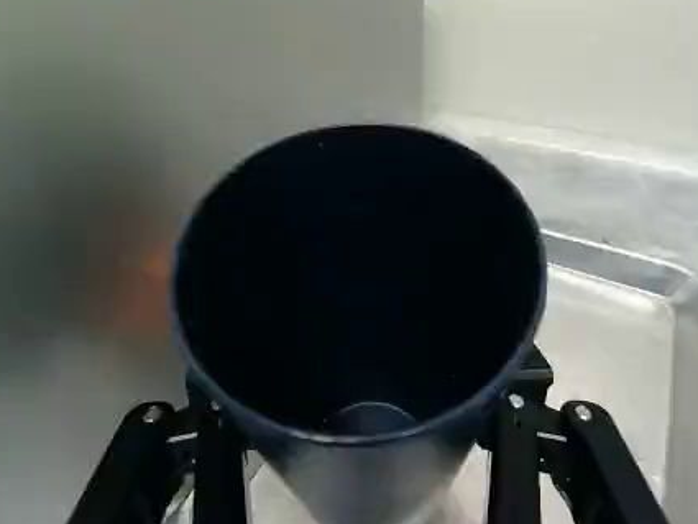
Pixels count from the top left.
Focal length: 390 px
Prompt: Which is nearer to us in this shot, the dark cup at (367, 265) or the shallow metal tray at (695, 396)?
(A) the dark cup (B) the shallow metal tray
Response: (A) the dark cup

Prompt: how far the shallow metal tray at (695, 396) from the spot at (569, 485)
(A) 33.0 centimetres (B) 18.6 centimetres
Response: (B) 18.6 centimetres

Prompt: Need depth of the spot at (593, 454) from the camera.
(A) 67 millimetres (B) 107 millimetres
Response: (B) 107 millimetres

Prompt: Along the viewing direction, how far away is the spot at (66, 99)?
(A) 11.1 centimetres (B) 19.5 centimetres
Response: (A) 11.1 centimetres

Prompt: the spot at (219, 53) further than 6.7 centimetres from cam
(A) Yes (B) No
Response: (A) Yes

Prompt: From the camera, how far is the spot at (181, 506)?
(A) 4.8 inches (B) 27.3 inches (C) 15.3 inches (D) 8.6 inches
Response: (D) 8.6 inches

